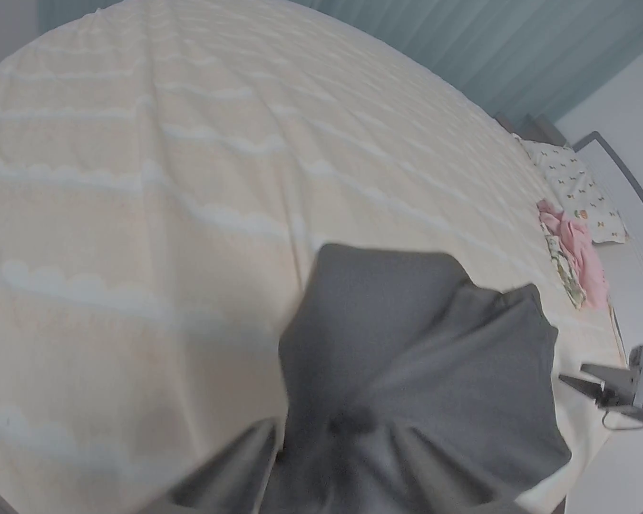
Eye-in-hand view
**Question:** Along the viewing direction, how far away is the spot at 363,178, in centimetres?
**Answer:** 23 centimetres.

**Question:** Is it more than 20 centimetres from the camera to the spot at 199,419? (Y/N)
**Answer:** N.

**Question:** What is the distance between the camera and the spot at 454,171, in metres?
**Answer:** 0.36 metres.

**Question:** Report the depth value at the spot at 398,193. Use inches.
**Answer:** 10 inches.

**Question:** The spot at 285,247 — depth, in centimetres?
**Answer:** 16 centimetres.

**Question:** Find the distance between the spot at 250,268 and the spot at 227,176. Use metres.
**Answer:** 0.07 metres.

